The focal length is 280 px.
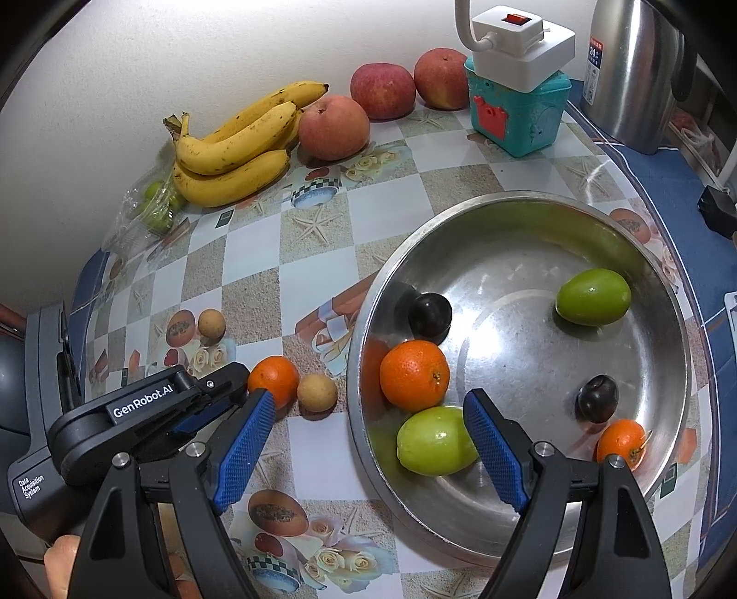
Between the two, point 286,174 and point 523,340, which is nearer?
point 523,340

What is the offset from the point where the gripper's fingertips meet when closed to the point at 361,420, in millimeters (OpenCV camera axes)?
(-4, 19, 14)

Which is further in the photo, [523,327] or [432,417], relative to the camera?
[523,327]

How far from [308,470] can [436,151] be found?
0.947ft

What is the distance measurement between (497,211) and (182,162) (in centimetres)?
34.0

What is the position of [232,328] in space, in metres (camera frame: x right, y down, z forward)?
(-0.116, 0.010, 0.227)

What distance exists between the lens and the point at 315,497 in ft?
0.539

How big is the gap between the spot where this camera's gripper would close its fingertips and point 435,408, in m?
0.040

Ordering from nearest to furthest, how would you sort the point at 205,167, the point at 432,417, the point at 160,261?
the point at 432,417, the point at 205,167, the point at 160,261

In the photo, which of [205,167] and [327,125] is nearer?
[327,125]

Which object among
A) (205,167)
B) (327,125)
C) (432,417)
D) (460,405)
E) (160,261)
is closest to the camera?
(432,417)

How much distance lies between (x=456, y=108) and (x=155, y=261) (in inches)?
16.71

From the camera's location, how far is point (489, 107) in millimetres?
182

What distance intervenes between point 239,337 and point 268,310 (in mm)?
35

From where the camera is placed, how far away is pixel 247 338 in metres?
0.219

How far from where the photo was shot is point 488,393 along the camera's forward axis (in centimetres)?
15.9

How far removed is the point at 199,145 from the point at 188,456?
1.087ft

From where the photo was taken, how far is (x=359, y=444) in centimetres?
14.0

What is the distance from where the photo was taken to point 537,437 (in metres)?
0.141

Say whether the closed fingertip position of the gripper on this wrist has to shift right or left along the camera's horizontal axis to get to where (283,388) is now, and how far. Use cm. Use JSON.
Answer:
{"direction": "left", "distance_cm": 5.3}

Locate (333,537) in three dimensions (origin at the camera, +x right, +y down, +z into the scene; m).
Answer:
(-0.023, 0.153, 0.151)

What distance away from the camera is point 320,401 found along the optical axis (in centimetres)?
16.7

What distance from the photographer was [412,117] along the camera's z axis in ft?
0.855

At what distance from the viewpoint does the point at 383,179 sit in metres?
0.232

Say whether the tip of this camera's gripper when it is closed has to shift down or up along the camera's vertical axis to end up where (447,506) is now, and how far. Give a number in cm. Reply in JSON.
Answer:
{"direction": "down", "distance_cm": 7.4}

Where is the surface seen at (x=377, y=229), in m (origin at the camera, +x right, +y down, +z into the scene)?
(0.009, -0.069, 0.216)

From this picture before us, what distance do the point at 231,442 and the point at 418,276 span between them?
0.141 meters
